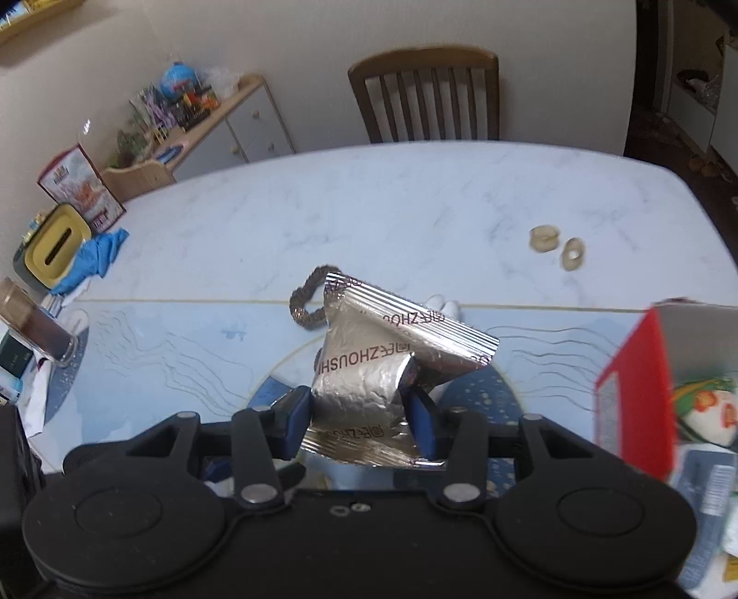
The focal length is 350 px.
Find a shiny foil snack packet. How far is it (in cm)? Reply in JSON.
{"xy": [385, 344], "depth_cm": 13.9}
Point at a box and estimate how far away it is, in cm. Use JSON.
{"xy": [626, 402], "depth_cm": 15.9}
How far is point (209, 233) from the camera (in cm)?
47.7
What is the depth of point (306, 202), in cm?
44.9
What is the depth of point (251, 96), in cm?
92.0
